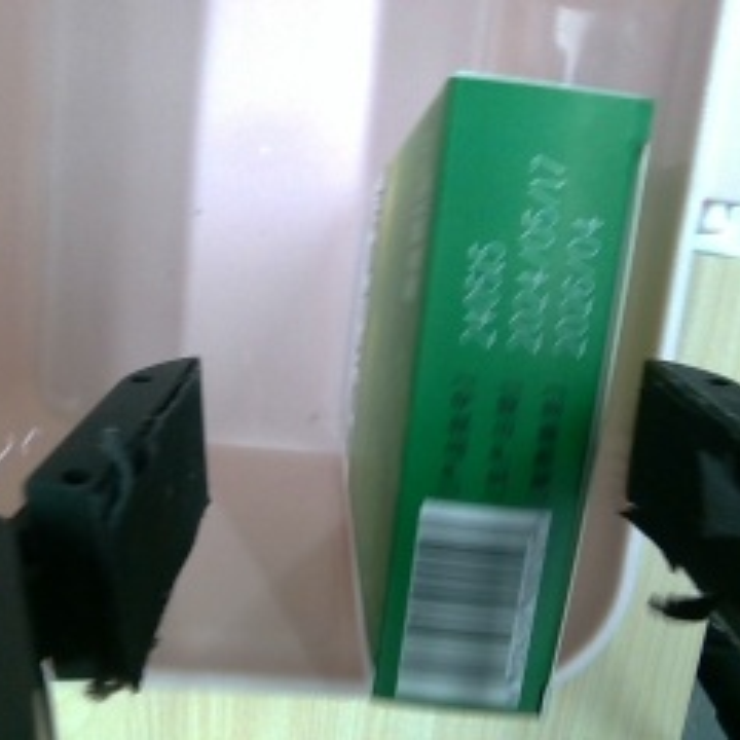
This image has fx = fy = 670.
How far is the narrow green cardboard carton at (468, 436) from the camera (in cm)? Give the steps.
Actual size ≈ 8.9 cm
Opposite edges: (424, 696), (528, 86)
Size in the image = √((528 − 424)² + (696 − 86)²) = 619 px
Distance from the camera = focal length × actual size / size in the image = 670 × 8.9 / 619 = 9.6 cm
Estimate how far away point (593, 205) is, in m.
0.090
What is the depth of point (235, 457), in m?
0.232
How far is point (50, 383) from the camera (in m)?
0.230
